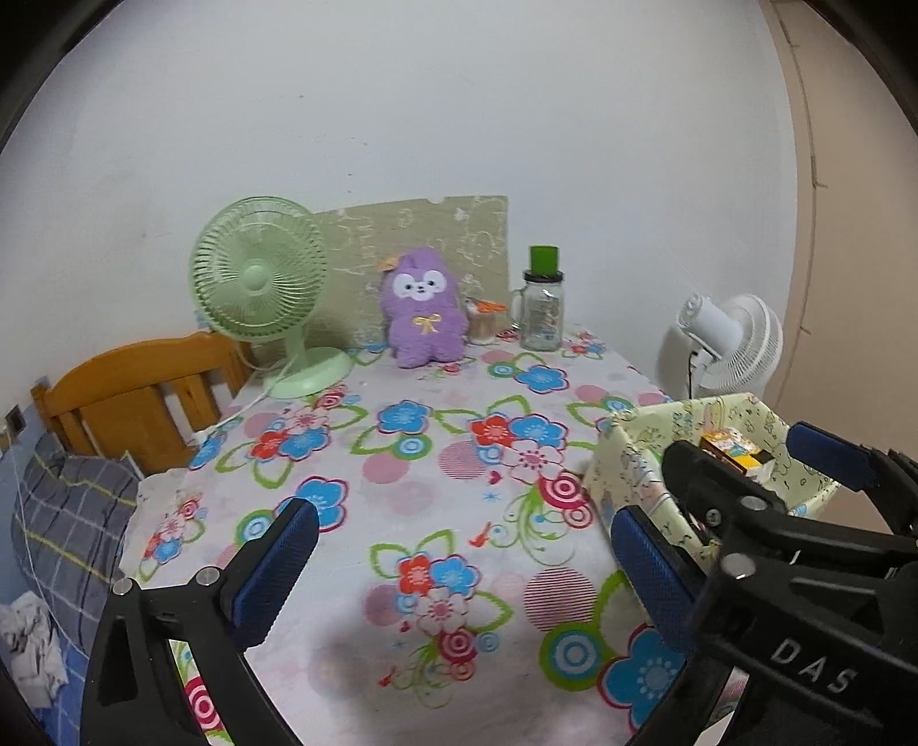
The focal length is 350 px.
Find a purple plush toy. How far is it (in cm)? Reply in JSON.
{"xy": [422, 314], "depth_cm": 58.5}
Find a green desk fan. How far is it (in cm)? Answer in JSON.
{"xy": [259, 268], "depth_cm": 39.5}
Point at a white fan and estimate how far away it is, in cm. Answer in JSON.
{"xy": [740, 338], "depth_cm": 63.9}
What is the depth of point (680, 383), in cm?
93.8
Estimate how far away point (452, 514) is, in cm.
32.8
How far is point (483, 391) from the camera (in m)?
0.524
